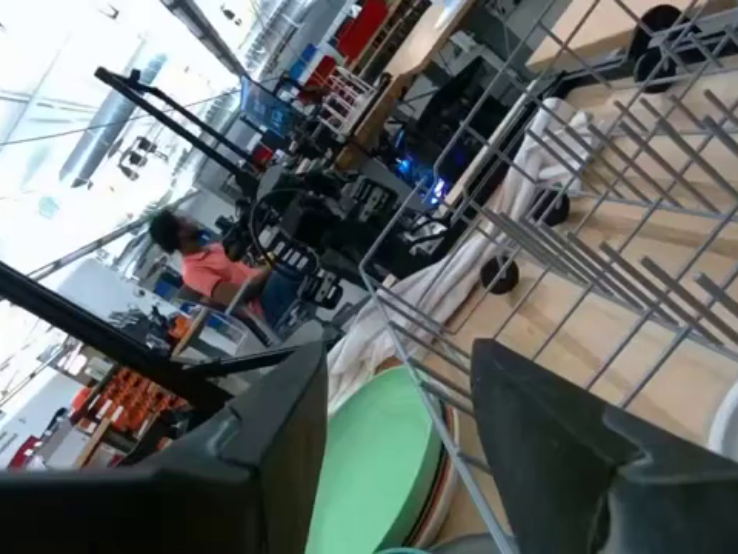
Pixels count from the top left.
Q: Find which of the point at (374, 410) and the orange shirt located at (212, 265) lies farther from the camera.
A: orange shirt located at (212, 265)
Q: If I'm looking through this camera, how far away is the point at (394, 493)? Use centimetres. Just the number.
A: 47.7
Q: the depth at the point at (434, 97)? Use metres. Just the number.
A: 3.184
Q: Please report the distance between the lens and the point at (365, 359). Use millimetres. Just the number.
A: 750
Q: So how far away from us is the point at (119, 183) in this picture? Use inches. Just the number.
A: 193.8
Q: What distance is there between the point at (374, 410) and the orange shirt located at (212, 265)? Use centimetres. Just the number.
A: 236.4
